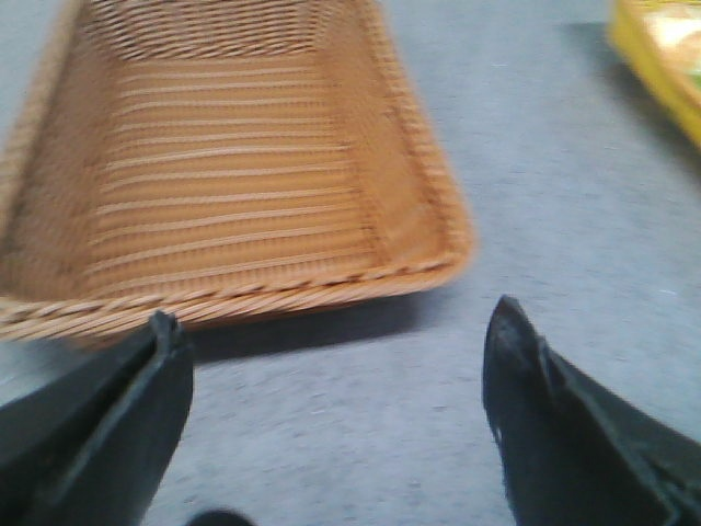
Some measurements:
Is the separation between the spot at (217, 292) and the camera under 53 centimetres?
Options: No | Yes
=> Yes
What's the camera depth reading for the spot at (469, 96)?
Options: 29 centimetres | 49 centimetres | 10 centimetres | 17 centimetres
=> 49 centimetres
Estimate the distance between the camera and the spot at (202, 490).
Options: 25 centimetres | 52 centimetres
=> 25 centimetres
